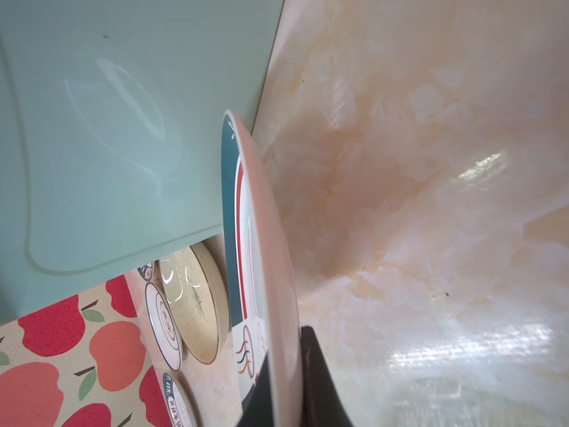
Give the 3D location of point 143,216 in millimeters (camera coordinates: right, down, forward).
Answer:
(-106, 2, 183)

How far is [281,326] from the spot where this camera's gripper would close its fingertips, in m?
0.035

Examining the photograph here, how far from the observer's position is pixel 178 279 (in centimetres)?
40.2

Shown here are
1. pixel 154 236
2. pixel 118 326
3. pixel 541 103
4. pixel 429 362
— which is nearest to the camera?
pixel 541 103

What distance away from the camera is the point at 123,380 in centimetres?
77.0

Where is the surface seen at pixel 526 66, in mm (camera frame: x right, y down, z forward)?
(96, -55, 89)

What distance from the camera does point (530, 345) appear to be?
0.108 m

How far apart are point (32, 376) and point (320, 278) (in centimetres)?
92.8

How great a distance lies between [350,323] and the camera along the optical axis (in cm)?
18.0

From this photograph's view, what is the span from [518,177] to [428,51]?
0.222ft

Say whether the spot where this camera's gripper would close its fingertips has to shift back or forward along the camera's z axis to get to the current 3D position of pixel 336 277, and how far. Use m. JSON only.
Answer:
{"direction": "forward", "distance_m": 0.084}

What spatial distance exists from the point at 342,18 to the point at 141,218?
0.186 m

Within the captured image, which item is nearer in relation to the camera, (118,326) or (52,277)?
(52,277)

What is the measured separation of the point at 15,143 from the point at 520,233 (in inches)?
8.93

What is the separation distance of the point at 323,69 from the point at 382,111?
50 millimetres

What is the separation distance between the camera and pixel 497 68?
9.5 centimetres

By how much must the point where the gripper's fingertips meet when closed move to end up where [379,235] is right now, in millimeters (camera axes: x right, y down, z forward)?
(58, -34, 52)

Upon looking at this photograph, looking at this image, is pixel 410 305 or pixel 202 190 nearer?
pixel 410 305

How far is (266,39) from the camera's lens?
0.166 metres

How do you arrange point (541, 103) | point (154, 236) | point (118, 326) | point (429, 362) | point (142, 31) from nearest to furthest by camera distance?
point (541, 103)
point (142, 31)
point (429, 362)
point (154, 236)
point (118, 326)

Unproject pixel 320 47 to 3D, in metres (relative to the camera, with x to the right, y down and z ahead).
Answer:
(0.023, -0.101, 0.150)

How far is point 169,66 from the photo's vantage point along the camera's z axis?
13.2 centimetres

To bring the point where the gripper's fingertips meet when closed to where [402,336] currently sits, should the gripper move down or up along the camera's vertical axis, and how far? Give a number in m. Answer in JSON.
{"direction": "down", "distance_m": 0.027}

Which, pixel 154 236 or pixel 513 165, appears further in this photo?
pixel 154 236

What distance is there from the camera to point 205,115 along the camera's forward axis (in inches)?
6.59

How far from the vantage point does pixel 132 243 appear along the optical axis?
0.627 feet

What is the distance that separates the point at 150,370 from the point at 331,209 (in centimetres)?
93.0
